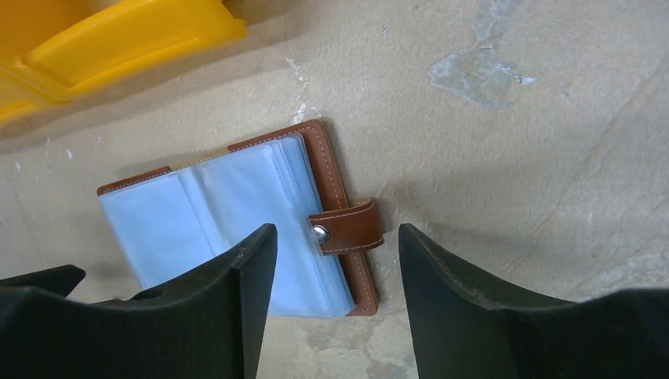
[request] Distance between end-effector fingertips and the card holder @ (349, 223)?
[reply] roughly 0.8 centimetres
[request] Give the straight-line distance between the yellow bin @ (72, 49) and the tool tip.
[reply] roughly 14.0 centimetres
